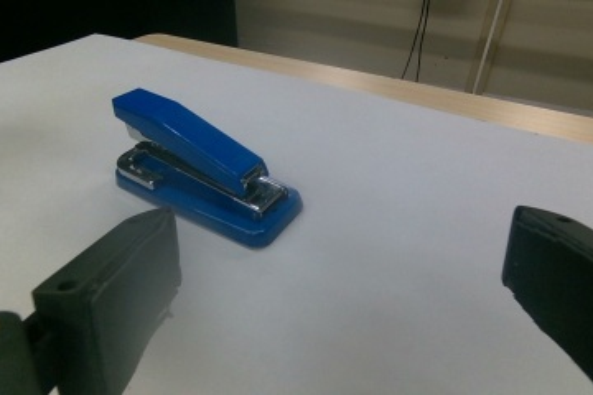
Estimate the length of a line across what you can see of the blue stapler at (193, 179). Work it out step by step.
Real size ≈ 5.6 cm
Opposite edges: (178, 211), (219, 130)
Size in the image = √((219 − 178)² + (211 − 130)²) = 91 px
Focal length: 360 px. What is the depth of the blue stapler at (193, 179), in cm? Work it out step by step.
Depth = focal length × real size ÷ size in the image = 360 × 5.6 ÷ 91 = 22.2 cm
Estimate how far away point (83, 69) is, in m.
0.425
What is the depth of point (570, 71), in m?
1.180
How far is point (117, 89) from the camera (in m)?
0.379
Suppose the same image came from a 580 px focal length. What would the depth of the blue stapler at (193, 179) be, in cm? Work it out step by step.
Depth = focal length × real size ÷ size in the image = 580 × 5.6 ÷ 91 = 35.7 cm
